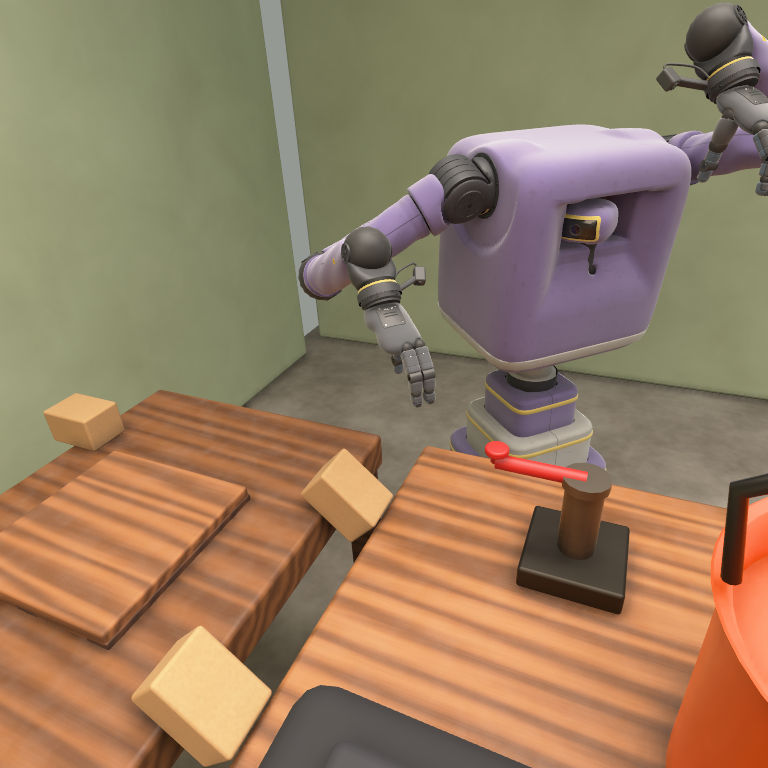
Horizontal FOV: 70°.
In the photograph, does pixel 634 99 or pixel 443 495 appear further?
pixel 634 99

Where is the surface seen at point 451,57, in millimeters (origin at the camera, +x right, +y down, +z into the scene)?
(294, -1420, 2395)

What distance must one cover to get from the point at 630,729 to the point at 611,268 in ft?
2.746

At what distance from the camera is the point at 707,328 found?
2.496m

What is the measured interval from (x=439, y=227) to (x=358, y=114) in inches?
75.56

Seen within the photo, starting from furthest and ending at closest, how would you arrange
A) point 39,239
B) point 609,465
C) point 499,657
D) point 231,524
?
point 609,465
point 39,239
point 231,524
point 499,657

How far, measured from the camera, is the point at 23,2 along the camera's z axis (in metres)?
1.516

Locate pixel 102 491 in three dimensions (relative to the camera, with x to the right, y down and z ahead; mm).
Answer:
(-529, 202, 1035)

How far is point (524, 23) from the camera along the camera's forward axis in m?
2.231

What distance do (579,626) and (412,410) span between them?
1.876 metres

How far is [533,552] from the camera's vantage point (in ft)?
2.763

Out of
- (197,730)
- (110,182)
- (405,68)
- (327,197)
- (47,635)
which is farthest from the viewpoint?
(327,197)

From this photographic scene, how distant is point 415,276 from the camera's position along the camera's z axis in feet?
2.760

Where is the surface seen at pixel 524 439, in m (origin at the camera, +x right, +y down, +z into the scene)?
(0.355, 0.140, 1.390)

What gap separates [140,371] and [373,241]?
1.608 meters

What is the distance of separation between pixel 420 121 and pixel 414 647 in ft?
7.926

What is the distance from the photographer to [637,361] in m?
2.694

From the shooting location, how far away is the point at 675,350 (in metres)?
2.597

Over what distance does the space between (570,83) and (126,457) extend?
87.08 inches

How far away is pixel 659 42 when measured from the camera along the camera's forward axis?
6.852 feet

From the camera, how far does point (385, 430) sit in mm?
2495

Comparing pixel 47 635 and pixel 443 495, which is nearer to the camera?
pixel 47 635

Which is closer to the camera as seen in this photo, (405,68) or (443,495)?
(443,495)
